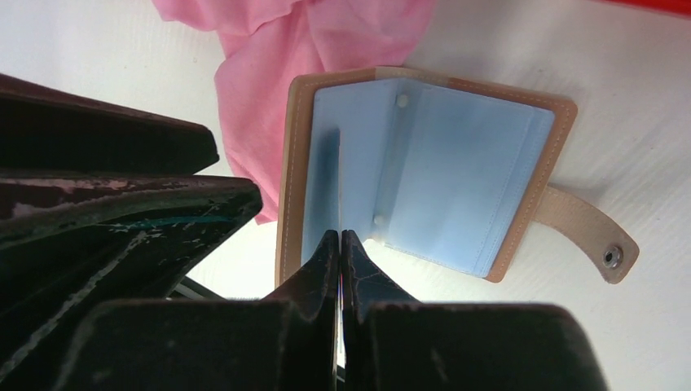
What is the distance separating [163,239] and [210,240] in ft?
0.053

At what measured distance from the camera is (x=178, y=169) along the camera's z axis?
114 mm

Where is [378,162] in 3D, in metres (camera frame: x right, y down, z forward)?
(0.019, -0.018, 0.189)

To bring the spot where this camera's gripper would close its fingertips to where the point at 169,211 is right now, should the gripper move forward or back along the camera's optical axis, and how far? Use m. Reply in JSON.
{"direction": "back", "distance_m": 0.070}

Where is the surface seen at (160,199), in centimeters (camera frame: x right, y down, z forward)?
(-3.9, 0.1, 7.6)

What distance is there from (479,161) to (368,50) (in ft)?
0.258

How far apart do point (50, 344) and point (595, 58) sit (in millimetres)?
208

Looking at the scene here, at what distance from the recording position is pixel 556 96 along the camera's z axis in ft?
0.532

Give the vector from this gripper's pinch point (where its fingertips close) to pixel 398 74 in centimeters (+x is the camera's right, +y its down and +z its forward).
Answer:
(2.9, -7.8, 2.6)

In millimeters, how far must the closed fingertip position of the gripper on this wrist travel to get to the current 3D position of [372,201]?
60

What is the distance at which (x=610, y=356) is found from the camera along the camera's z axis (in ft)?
0.681

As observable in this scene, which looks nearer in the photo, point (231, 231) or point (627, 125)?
point (231, 231)

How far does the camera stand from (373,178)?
192mm

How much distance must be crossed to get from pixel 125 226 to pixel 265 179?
0.487 feet

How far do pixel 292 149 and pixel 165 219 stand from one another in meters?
0.059

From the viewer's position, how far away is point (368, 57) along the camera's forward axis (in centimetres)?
17.3

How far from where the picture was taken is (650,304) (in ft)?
0.612

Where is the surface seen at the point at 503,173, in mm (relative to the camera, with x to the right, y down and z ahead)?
(81, -12, 179)

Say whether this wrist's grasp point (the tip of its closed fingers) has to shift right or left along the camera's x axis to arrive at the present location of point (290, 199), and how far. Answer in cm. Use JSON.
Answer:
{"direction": "left", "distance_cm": 1.9}

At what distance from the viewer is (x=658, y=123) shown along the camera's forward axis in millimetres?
152

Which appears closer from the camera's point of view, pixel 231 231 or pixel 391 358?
pixel 391 358

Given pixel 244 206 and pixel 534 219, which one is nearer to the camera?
pixel 244 206

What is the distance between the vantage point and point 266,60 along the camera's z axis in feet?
0.622

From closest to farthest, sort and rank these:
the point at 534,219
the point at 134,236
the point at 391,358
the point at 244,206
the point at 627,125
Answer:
the point at 391,358 → the point at 134,236 → the point at 244,206 → the point at 627,125 → the point at 534,219

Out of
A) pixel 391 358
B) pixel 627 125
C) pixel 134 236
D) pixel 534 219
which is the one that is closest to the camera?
pixel 391 358

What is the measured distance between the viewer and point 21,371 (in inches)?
2.90
